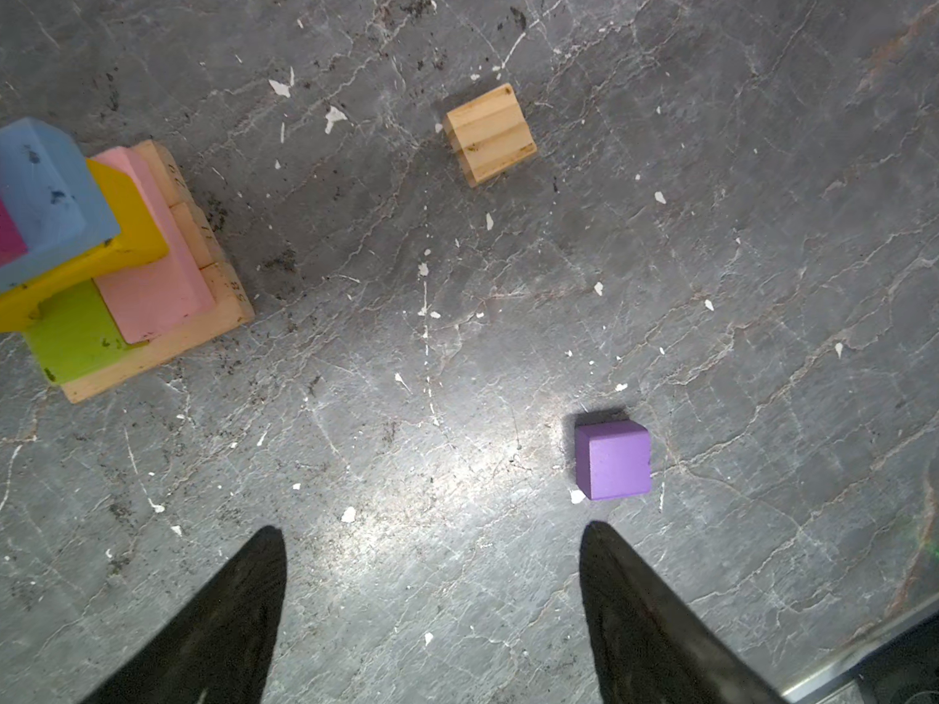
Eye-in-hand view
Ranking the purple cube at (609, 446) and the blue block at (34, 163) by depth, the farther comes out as the purple cube.
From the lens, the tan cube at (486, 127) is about 17.5 cm away.
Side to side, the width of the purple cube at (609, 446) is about 3.3 cm.
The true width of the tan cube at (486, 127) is 3.2 cm.
